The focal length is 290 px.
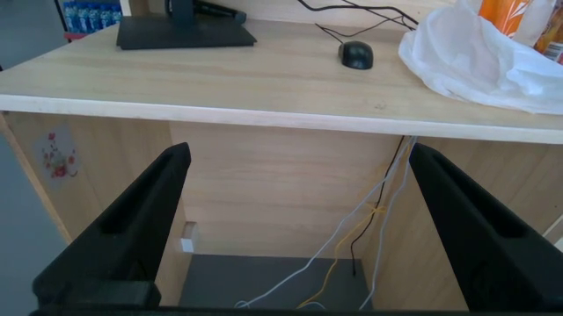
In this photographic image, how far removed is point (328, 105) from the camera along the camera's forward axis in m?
0.341

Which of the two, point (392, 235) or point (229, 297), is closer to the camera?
point (392, 235)

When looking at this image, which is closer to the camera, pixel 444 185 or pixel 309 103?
pixel 444 185

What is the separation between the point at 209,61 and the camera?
43.7 centimetres

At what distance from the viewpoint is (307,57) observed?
19.10 inches

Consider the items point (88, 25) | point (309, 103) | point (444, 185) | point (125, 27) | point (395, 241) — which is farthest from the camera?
point (88, 25)

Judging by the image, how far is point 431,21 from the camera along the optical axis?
436 millimetres

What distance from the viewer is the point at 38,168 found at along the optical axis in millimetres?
415

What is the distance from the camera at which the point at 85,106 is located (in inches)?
12.19

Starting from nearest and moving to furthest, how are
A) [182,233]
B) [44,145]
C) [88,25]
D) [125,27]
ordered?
[44,145] → [125,27] → [182,233] → [88,25]

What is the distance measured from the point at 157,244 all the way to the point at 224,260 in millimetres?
1172

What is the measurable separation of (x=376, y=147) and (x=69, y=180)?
2.564 ft

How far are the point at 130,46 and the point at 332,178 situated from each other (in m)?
0.711

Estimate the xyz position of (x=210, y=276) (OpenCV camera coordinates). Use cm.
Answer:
(-27.4, 45.0, 114.9)

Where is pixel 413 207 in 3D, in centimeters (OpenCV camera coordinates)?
(39.5, 12.8, 84.6)

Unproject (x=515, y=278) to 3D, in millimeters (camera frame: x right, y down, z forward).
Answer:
(60, 29, 73)

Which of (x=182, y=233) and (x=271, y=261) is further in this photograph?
(x=271, y=261)

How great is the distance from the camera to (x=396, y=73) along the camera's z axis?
1.491ft

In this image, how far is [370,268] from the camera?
112.9 centimetres

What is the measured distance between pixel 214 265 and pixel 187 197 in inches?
12.97

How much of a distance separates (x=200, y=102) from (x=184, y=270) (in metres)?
0.968

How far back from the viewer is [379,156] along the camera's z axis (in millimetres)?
919

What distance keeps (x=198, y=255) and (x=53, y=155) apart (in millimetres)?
870
